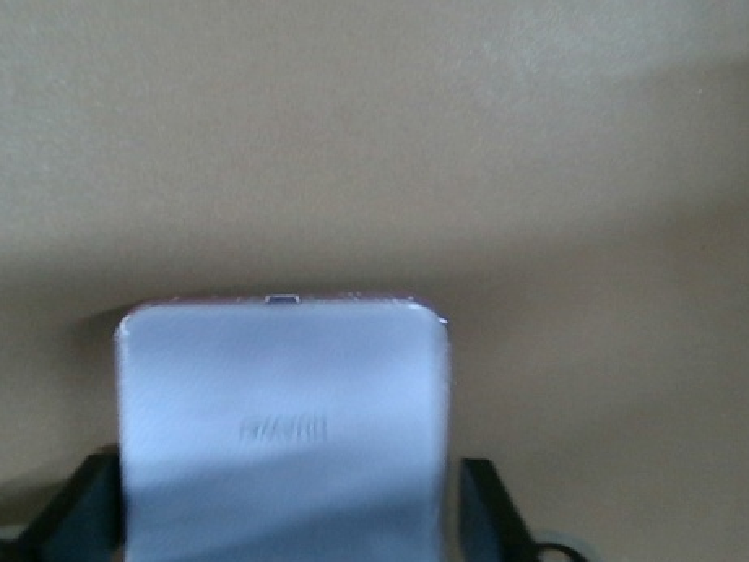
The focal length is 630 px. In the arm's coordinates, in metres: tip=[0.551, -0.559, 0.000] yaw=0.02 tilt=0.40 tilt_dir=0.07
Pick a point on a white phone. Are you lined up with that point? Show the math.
White phone: at (283, 419)
Where the gripper would land: (290, 477)
Error right in the picture ≈ -0.010 m
Error up in the picture ≈ 0.027 m
Picture right, in the arm's axes = (cos(yaw), sin(yaw)) = (cos(0.02), sin(0.02)) = (1.000, 0.020)
Picture up, in the arm's axes = (-sin(yaw), cos(yaw)) = (-0.020, 1.000)
Move = error right × picture right + error up × picture up = -0.010 × (1.000, 0.020) + 0.027 × (-0.020, 1.000) = (-0.011, 0.027) m
Goal = tip + move = (0.551, -0.559) + (-0.011, 0.027) = (0.540, -0.532) m
Length of the move = √((-0.011)² + 0.027²) = 0.029 m
Lined up (within 0.02 m)? 0.029 ≥ 0.02, so no
